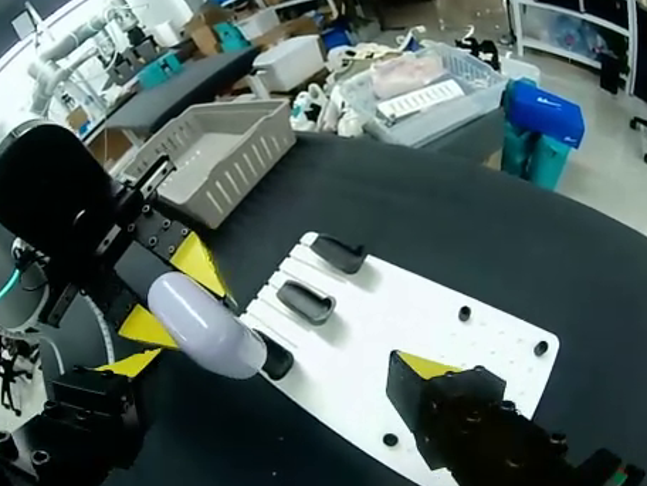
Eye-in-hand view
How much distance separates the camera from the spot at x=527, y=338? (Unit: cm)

20.7

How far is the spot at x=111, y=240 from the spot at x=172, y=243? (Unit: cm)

5.6

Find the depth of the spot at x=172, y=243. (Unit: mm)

136

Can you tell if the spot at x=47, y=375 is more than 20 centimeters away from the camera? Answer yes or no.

yes

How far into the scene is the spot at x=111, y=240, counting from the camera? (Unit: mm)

151

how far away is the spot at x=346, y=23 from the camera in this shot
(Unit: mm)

2721

